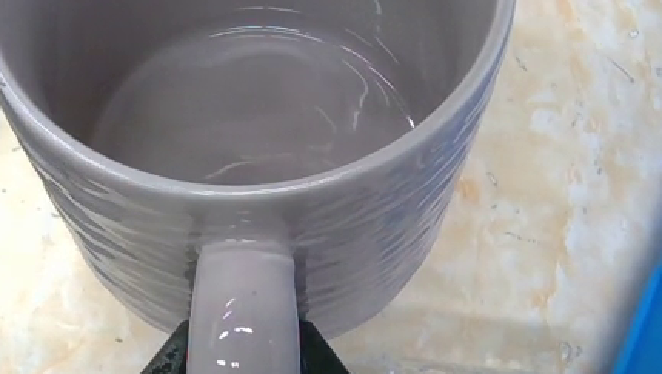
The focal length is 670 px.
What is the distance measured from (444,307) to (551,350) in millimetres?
56

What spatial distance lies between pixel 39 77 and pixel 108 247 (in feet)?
0.121

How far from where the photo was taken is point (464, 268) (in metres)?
0.306

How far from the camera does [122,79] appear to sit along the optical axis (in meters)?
0.164

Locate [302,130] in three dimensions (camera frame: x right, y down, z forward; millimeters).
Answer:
(-8, -14, 172)

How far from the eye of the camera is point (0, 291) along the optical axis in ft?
0.816

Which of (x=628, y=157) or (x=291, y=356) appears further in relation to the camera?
(x=628, y=157)

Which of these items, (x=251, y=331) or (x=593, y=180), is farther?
(x=593, y=180)

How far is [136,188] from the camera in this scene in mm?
97

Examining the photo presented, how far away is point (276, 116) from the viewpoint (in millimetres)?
173

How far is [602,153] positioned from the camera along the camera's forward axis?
1.115 ft

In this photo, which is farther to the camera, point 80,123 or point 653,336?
point 653,336

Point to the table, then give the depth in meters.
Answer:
(570, 102), 0.341 meters

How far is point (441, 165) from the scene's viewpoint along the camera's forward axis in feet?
0.394

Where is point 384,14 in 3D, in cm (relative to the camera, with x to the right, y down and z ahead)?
(1.2, -4.1, 16.4)

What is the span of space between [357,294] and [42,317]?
16.4 centimetres

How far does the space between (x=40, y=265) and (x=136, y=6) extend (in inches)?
5.51

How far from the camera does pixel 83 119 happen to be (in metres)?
0.152
